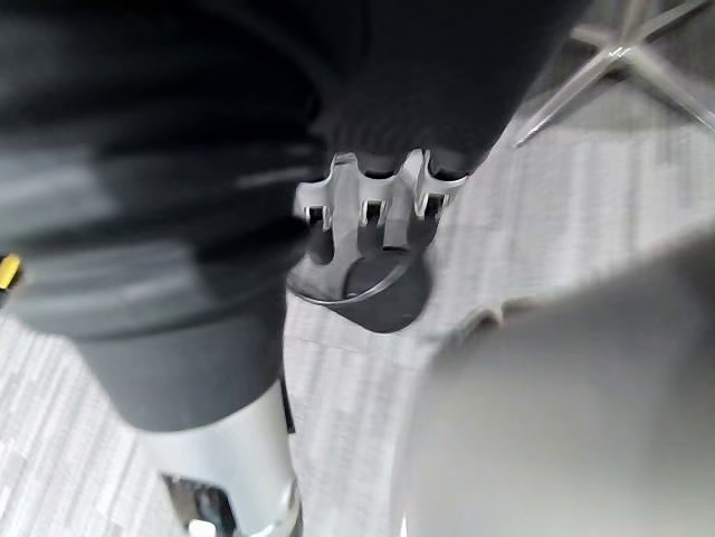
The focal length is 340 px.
> Which is the more distant of the point at x=428, y=486 and the point at x=581, y=215?
The point at x=581, y=215 is the farther one.
> What distance is there between the point at x=121, y=197 and the point at x=581, y=215? Use inches.
Approximately 26.2 inches.
> Tell me if the point at x=616, y=386 is beyond 2 inches from the camera.
Yes.
> depth from camera for the point at x=616, y=491
Use inches.
Roughly 3.2 inches from the viewpoint.
> Estimate the camera's range to the point at x=668, y=187. Use inches.
Roughly 20.5 inches from the viewpoint.
